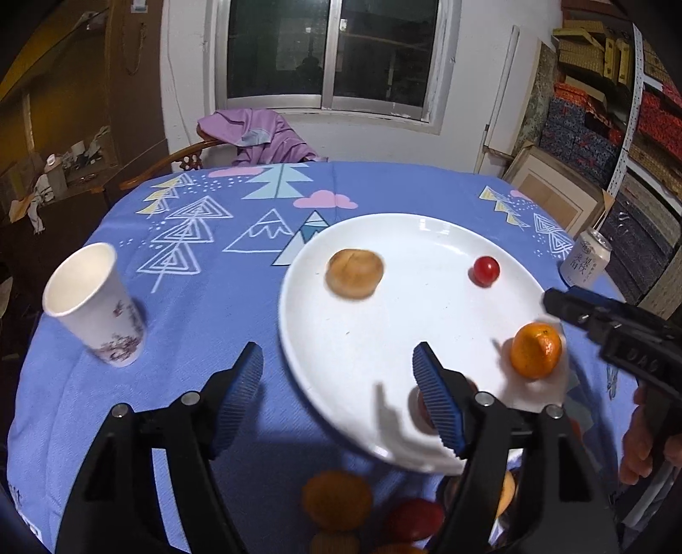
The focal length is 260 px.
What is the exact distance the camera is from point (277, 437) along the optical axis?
0.471ft

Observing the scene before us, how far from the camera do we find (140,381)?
15.1 cm

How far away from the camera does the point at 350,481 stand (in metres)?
0.106

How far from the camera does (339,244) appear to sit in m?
0.247

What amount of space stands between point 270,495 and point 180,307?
0.568ft

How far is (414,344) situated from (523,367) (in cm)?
9.6

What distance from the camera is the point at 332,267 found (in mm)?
218

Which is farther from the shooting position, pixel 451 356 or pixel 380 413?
pixel 451 356

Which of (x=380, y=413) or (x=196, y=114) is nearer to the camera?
(x=380, y=413)

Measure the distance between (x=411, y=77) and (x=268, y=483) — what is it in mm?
1548

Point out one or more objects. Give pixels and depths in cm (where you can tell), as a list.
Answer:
- paper cup (96, 305)
- worktop (205, 341): 18.8 cm
- reddish fruit (421, 409)
- mandarin (536, 350): 15.4 cm

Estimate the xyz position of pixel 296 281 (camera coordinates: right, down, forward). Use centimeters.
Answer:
(-3.1, 0.1, 19.9)

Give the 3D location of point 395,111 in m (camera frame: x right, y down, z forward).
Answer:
(0.308, -0.888, 1.147)

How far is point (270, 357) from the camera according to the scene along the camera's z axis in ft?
0.609

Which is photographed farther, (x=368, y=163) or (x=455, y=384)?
(x=368, y=163)

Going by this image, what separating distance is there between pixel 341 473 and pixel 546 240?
0.483 meters

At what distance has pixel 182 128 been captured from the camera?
3.112 feet

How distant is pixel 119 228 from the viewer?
0.924 ft
